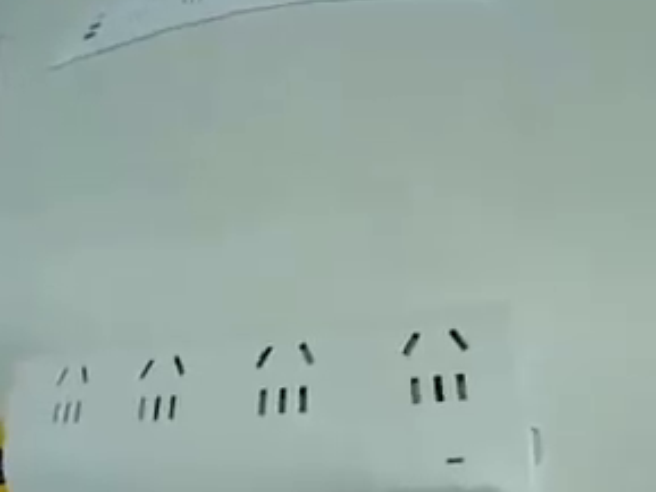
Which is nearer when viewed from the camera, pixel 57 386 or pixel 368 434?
pixel 368 434

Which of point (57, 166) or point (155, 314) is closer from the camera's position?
point (155, 314)

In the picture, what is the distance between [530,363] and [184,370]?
14.5 cm

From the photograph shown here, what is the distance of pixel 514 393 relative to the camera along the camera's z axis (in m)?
0.164

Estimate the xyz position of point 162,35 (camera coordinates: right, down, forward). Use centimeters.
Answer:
(-11.7, -14.5, 29.1)

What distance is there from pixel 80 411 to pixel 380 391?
0.502 feet

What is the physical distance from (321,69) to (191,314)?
137 mm

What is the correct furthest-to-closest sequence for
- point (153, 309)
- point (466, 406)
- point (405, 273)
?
1. point (153, 309)
2. point (405, 273)
3. point (466, 406)

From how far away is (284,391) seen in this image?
0.614 ft

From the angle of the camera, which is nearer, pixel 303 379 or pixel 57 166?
pixel 303 379

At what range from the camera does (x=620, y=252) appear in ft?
0.572

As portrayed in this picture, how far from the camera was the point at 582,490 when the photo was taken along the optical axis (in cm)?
14.6

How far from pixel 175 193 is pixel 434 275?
13.5 cm

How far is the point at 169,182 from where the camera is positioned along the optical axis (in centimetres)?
24.1

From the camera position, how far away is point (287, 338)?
19.5 centimetres

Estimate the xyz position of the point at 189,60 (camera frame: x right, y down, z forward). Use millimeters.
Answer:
(-88, -115, 272)

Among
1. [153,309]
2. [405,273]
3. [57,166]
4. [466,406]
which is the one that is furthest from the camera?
[57,166]

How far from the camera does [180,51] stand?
27.9 cm

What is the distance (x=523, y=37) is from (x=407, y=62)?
0.205ft

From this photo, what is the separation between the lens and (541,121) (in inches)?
8.02

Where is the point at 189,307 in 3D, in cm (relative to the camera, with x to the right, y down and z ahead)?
(-6.4, 2.5, 21.3)

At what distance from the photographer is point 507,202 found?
7.61 inches

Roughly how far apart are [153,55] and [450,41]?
18.4 cm
